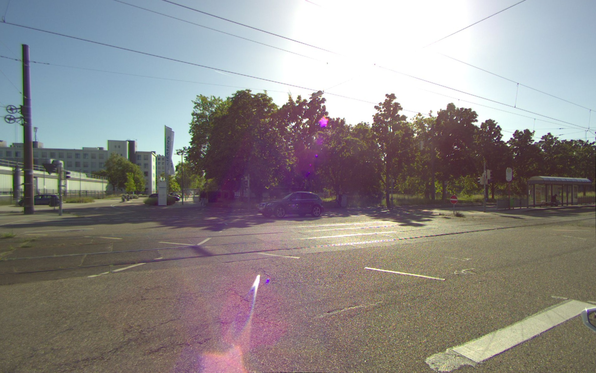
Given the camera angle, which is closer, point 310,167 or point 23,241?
point 23,241

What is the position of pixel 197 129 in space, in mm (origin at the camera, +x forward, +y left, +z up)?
(47097, 15890, 8838)

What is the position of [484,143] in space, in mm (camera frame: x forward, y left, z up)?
(49568, -29920, 6991)

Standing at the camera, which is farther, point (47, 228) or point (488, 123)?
point (488, 123)

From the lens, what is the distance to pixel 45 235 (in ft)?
30.0

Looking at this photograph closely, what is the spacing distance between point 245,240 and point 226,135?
996 inches

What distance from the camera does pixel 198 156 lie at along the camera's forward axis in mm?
45110

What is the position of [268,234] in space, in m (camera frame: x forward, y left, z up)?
(9.96, 1.05, -1.44)

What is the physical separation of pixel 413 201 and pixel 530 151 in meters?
32.1

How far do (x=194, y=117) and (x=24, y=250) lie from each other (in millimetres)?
43471

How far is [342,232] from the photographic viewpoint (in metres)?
10.7

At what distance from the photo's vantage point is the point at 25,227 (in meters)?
11.3

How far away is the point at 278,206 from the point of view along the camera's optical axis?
19.2 m

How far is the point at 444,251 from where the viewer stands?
7588 mm

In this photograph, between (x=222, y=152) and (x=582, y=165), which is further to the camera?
(x=582, y=165)

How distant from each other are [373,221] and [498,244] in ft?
20.6

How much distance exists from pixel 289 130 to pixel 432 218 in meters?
20.1

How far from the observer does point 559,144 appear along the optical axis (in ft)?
209

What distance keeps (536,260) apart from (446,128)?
40167mm

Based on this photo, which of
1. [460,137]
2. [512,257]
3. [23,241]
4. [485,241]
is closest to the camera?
[512,257]

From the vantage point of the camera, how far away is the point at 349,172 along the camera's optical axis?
133ft

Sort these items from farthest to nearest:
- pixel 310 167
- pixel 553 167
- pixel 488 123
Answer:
1. pixel 553 167
2. pixel 488 123
3. pixel 310 167

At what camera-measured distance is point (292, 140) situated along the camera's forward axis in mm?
31665
